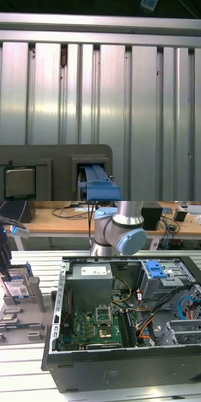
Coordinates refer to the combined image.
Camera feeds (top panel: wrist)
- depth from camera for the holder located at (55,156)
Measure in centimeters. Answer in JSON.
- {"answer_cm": 26.9}
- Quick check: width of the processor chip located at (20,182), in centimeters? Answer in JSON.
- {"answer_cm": 3.2}
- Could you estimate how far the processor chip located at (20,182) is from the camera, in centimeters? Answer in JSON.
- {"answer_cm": 25.8}
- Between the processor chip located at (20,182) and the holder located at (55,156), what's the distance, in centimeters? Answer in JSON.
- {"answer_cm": 4.9}
